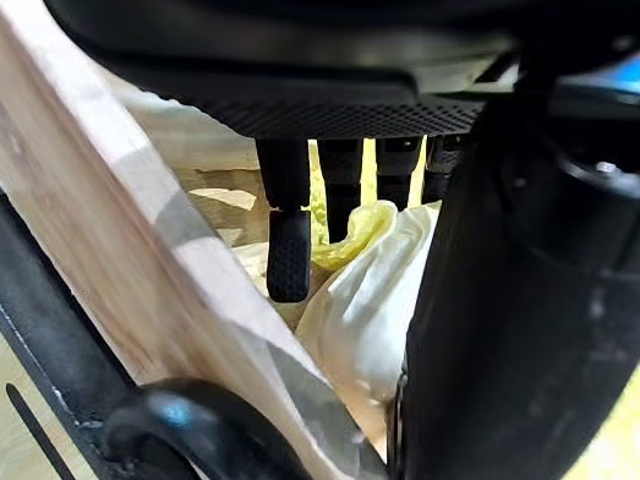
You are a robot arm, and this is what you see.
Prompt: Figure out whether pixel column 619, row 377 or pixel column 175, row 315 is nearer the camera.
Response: That's pixel column 619, row 377.

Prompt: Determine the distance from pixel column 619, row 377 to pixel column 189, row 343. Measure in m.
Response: Best guess: 0.098 meters.

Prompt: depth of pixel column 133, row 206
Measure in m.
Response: Close to 0.099 meters.

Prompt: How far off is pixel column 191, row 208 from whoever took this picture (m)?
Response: I'd estimate 0.100 meters.

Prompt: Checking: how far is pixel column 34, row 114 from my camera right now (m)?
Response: The depth is 0.118 meters.

